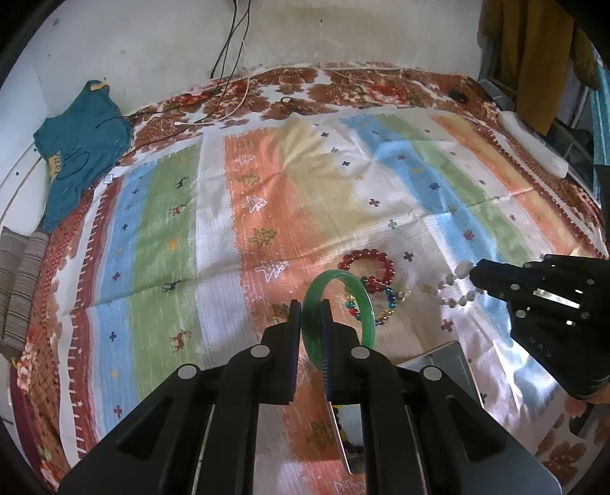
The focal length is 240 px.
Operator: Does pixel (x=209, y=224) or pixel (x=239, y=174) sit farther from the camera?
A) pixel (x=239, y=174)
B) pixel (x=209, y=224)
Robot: A
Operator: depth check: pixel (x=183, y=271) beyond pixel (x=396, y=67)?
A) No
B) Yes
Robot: A
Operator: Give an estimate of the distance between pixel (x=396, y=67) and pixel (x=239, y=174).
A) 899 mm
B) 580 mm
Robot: A
